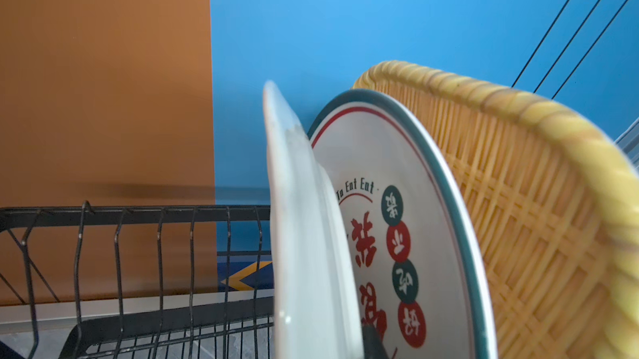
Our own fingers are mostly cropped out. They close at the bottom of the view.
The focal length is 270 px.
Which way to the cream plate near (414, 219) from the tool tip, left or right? right
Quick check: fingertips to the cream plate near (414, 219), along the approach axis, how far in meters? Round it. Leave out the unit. 0.03
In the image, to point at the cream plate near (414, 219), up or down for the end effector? up
